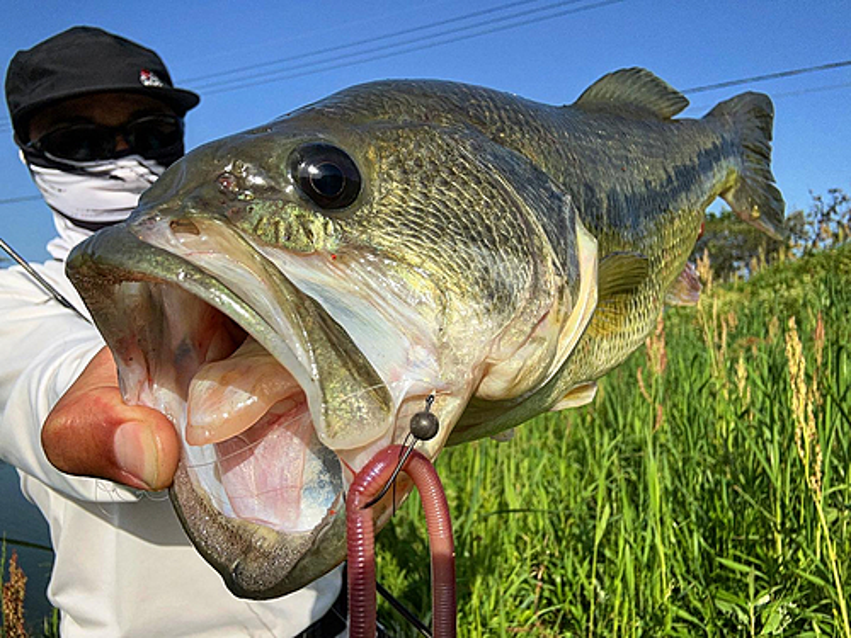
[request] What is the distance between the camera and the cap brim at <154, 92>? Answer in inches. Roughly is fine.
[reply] Around 39 in.
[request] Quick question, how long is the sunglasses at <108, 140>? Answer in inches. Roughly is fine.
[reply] 5 in end to end.
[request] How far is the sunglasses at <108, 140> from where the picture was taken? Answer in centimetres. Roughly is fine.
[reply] About 99 cm from the camera.
